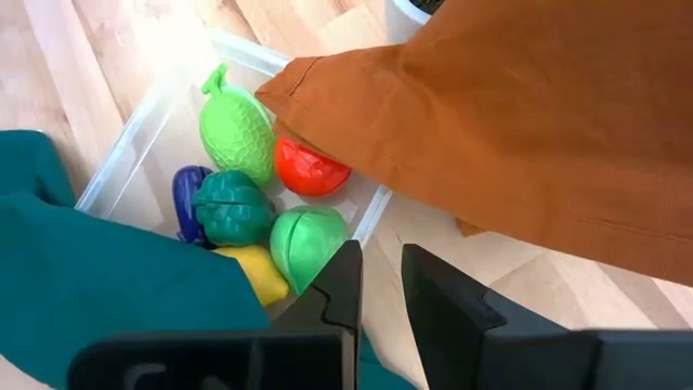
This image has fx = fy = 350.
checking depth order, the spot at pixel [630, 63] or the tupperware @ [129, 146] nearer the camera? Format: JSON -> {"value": "spot at pixel [630, 63]"}
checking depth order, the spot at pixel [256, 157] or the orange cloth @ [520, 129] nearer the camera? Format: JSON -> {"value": "orange cloth @ [520, 129]"}
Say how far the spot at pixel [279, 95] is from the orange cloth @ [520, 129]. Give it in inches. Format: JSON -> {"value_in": 5.1}
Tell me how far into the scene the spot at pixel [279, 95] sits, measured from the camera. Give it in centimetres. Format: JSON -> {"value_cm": 20.3}
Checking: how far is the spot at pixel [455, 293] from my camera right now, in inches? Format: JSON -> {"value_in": 2.9}
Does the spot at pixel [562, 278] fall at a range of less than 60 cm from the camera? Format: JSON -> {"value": true}
